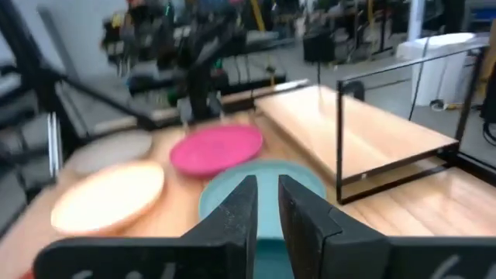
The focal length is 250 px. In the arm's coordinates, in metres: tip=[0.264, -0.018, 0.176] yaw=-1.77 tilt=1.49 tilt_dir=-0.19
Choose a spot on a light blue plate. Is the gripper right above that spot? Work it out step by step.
Light blue plate: pixel (267, 169)
Going straight down, the gripper lands: below the image
Offset right in the image ≈ -0.002 m
Offset up in the image ≈ 0.306 m
Image right, in the arm's axes = (cos(yaw), sin(yaw)) = (cos(-1.77), sin(-1.77)) = (-0.198, -0.980)
Image up, in the arm's axes = (-sin(yaw), cos(yaw)) = (0.980, -0.198)
Move = offset right * image right + offset up * image up = -0.002 * (-0.198, -0.980) + 0.306 * (0.980, -0.198) = (0.300, -0.059) m
New position = tip + move = (0.264, -0.018) + (0.300, -0.059) = (0.564, -0.077) m
Length of the move = sqrt(0.300^2 + (-0.059)^2) = 0.306 m
Lined up (within 0.02 m)? 0.306 >= 0.02, so no
